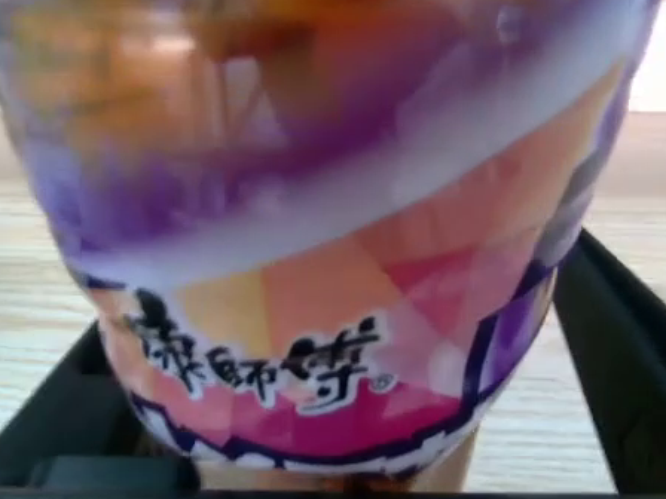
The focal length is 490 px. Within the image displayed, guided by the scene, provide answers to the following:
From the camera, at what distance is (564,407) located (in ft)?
0.623

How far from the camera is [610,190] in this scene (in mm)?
300

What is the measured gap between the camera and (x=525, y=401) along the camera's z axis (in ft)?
0.635

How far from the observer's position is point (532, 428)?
0.605 feet

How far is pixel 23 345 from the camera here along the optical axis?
240mm

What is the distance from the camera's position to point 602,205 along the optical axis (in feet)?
0.946

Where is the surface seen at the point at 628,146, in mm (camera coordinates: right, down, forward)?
(206, -72, 338)

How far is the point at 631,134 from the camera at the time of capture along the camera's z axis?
35.0cm

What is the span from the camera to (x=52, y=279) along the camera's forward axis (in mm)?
278

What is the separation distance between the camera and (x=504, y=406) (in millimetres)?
192

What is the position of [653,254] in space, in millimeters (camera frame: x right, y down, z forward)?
(168, 3, 253)
